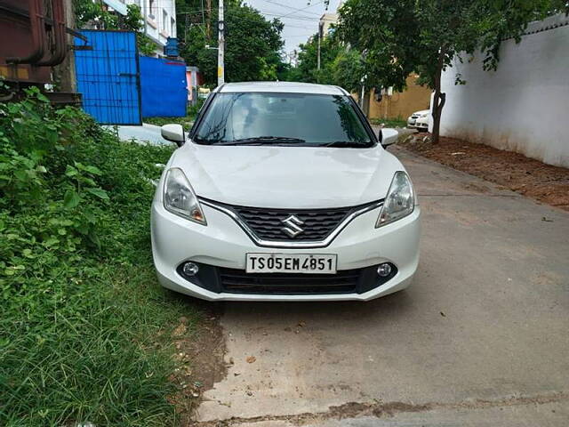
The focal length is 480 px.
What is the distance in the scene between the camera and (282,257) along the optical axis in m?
2.72

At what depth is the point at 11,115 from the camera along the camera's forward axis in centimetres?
404

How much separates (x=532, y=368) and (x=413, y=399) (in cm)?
80

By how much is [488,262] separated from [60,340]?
11.5 ft

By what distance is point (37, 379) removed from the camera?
2.13 meters

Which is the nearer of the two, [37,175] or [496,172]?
[37,175]

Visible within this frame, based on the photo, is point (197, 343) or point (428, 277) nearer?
point (197, 343)

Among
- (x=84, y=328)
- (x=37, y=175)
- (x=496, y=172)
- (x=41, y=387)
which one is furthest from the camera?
(x=496, y=172)

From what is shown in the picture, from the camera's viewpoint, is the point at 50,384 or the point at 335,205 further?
the point at 335,205

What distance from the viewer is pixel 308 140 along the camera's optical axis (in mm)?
3760

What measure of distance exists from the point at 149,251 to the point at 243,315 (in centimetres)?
116

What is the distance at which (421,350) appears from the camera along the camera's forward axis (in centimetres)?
282

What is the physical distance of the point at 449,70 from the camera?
14.4 m

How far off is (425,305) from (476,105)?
10.5m

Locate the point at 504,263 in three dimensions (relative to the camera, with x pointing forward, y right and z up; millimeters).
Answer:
(4289, 1967, -449)

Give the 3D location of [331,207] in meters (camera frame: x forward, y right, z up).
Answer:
(2.81, 0.27, 0.03)

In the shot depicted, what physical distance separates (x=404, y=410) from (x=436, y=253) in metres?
2.43

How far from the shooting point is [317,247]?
275cm

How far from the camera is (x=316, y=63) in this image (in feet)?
176

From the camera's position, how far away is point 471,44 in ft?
35.7

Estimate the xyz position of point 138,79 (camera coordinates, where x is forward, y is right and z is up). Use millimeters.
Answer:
(9242, -2818, 2578)

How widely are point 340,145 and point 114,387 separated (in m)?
2.37

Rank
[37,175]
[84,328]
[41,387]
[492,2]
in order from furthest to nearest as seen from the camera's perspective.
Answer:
[492,2] > [37,175] > [84,328] > [41,387]
